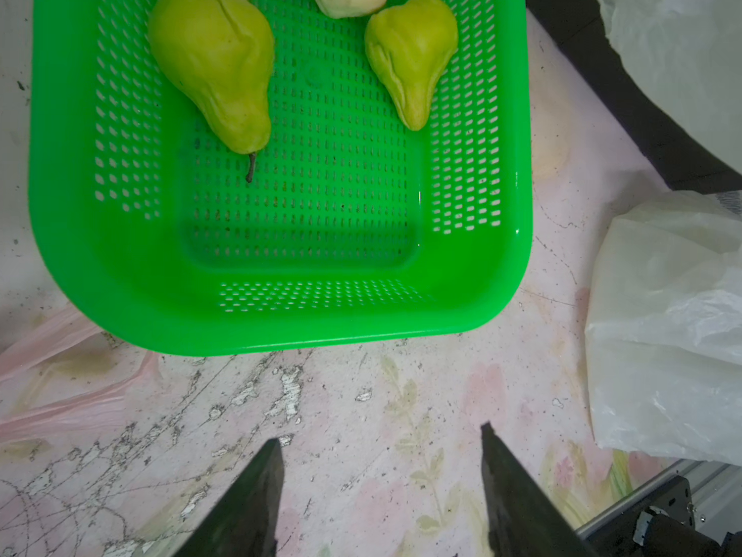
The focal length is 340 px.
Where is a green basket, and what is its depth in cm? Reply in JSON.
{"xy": [371, 240], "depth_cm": 29.1}
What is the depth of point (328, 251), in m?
0.276
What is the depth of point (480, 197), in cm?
25.7
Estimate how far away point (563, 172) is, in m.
0.397
